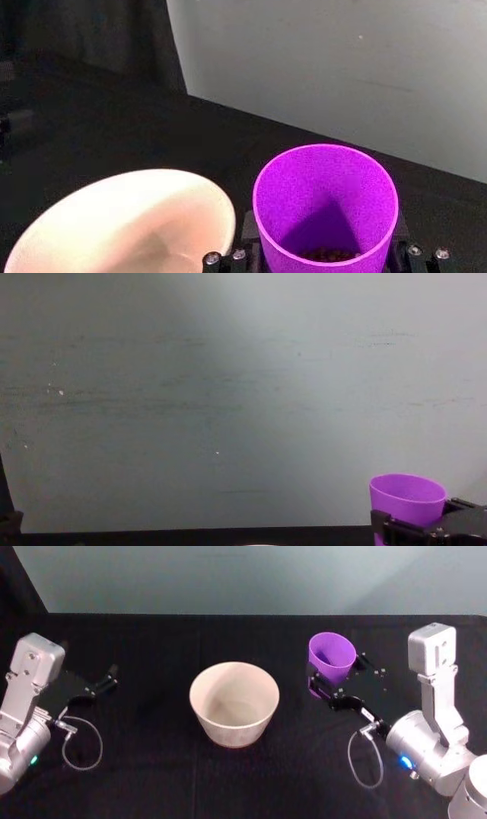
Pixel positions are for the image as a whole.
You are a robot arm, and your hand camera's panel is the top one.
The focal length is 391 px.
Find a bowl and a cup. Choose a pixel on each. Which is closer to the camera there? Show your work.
Bowl: at (118, 239), depth ≈ 30.0 cm
Cup: at (325, 222), depth ≈ 16.9 cm
Depths: 16.9 < 30.0
Answer: cup
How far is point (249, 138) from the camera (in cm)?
48.8
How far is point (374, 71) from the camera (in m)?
0.76
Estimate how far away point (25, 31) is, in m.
0.79
